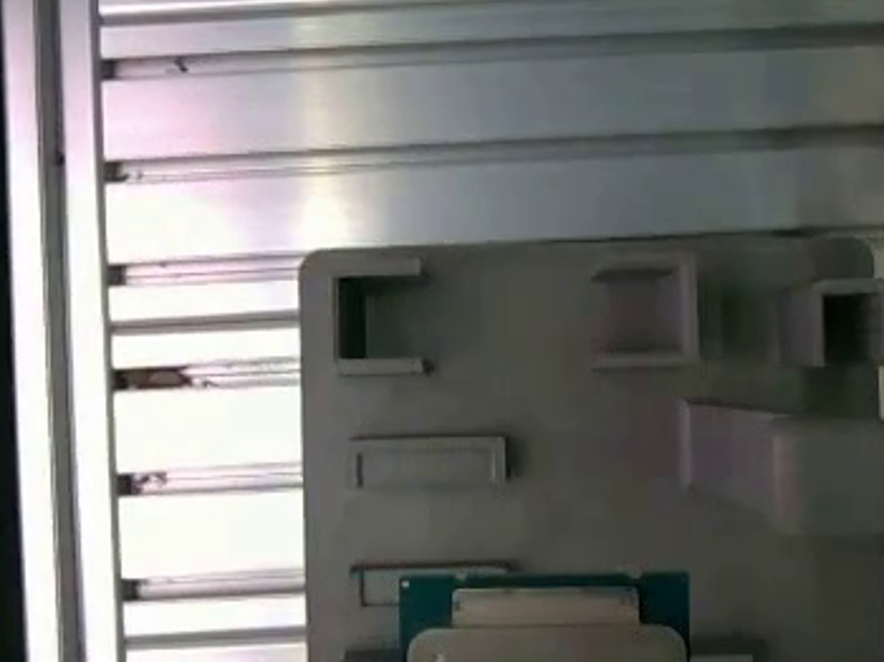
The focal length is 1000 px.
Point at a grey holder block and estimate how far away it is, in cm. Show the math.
Location: (819, 473)
Edges: (782, 531), (793, 415)
Size in pixels = sqrt((793 - 782)^2 + (531 - 415)^2) = 117 px
Actual size ≈ 2.8 cm
Distance = focal length * actual size / size in pixels = 1000 * 2.8 / 117 = 23.9 cm
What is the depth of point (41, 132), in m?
0.38
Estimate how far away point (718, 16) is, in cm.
38.8
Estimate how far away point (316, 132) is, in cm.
38.2
